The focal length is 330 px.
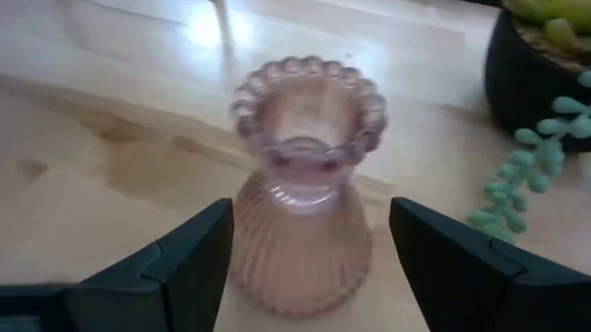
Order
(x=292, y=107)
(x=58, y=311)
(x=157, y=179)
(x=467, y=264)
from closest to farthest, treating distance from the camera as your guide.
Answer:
(x=58, y=311), (x=467, y=264), (x=292, y=107), (x=157, y=179)

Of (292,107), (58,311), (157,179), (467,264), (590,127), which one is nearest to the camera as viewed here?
(58,311)

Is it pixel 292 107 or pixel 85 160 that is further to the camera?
pixel 85 160

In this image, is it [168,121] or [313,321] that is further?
[168,121]

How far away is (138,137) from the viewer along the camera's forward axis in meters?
0.189

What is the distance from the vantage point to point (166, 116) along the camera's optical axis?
19.9 centimetres

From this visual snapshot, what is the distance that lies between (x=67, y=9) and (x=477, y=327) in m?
0.339

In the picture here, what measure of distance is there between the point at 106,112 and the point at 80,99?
0.077 feet

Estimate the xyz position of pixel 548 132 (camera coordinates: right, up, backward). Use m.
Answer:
(0.116, 0.015, -0.152)

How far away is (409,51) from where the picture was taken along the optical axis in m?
0.242

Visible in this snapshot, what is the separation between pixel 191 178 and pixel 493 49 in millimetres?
178

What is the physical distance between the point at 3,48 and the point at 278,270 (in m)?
0.261

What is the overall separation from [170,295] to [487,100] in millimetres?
224

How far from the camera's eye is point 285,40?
245 mm

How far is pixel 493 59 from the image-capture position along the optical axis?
178mm

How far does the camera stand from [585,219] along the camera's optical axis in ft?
0.576

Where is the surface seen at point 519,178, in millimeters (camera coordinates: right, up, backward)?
(109, -6, -161)

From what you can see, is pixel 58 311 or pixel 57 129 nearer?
pixel 58 311

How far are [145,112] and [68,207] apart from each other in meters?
0.070

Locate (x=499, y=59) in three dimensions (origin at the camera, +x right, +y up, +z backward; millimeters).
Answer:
(108, 57, -174)

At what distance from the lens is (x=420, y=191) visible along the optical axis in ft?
0.584

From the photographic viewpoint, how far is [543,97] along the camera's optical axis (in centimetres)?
15.8

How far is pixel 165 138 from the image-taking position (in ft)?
0.622
